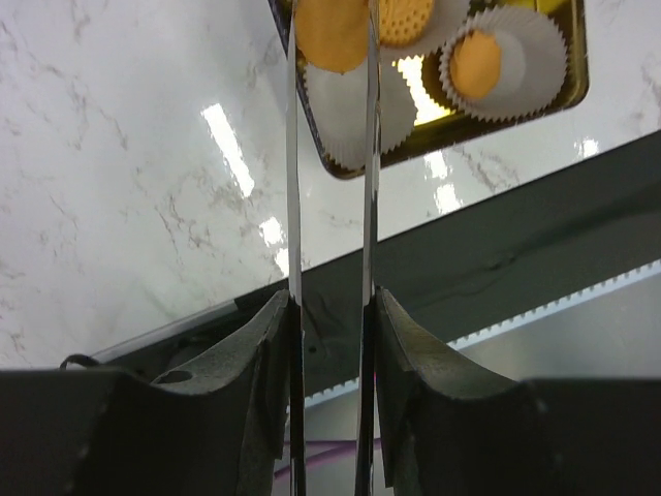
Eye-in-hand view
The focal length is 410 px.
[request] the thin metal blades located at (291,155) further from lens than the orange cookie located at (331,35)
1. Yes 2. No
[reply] 1
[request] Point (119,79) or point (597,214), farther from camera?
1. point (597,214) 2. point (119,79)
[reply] 1
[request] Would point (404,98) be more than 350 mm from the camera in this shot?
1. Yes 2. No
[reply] 2
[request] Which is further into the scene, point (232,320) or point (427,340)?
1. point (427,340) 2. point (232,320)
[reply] 2
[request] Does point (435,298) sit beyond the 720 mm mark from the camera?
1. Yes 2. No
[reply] 2
